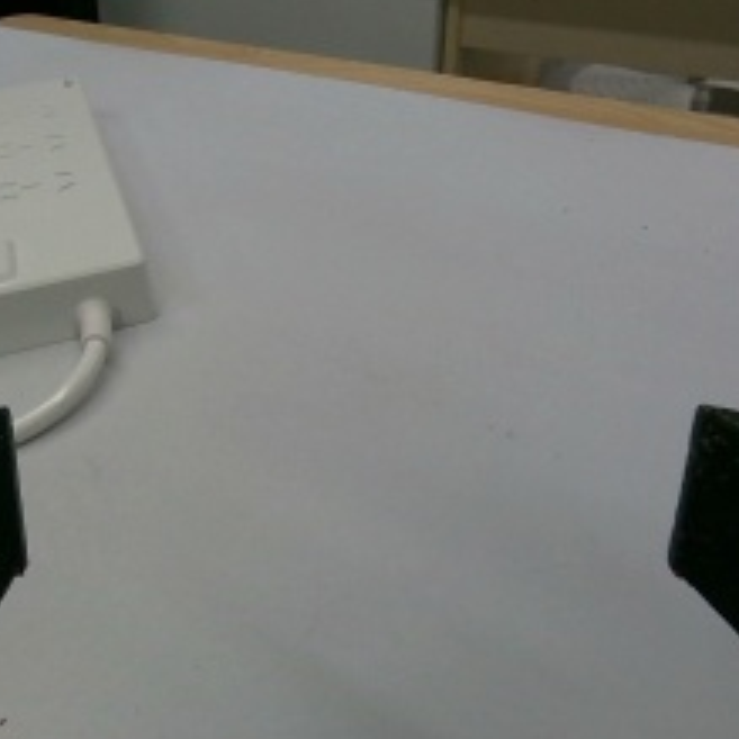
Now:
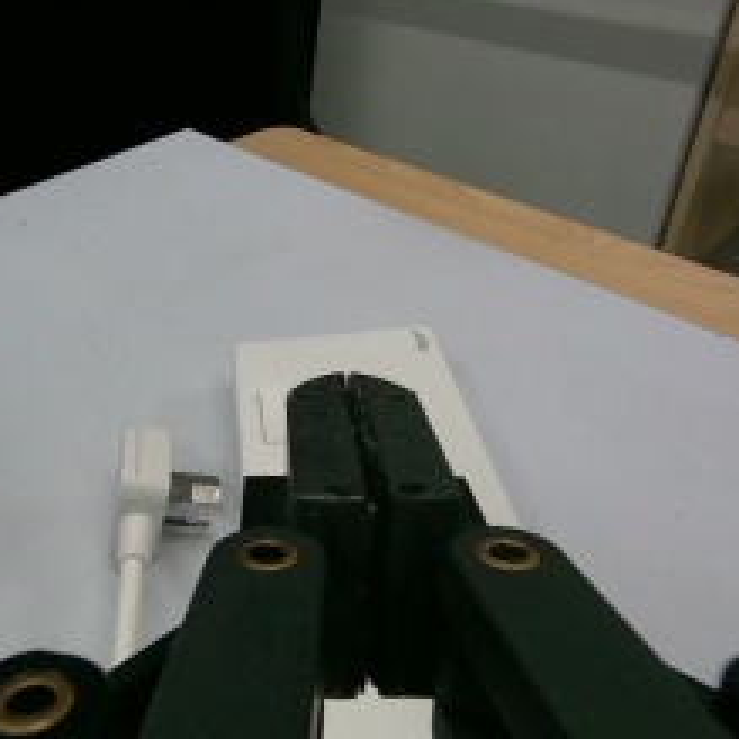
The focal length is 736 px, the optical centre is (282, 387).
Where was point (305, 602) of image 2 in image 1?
on the gripper
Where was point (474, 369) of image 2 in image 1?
[126, 114]
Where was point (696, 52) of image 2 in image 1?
out of view
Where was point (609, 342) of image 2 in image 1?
[233, 90]
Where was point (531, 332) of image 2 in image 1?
[177, 92]
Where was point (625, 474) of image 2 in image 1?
[218, 148]
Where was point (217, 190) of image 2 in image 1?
out of view
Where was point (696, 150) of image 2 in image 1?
[447, 53]
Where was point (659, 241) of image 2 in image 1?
hidden
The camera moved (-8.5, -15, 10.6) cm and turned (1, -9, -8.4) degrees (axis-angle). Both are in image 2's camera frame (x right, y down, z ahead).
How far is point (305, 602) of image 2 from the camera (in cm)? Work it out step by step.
Same point in image 1: it moves with the camera, so can't triangulate
Depth ≈ 6.3 cm
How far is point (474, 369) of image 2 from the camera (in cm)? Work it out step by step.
Same point in image 1: (126, 114)
Lens distortion: small
With the camera's turn undone = (126, 114) rotated by (-1, 9, 8.4) degrees = (283, 122)
Shift in y = 122 - 369 = -247 px
Pixels from centre = 122 - 387 = -265 px
Depth = (focal length * move down - pixels from centre * move ahead) / shift = (736 * (-15) - (-265) * 10.6) / (-247) = (-11040 - (-2809)) / (-247) = -8231 / (-247) = 33.3 cm
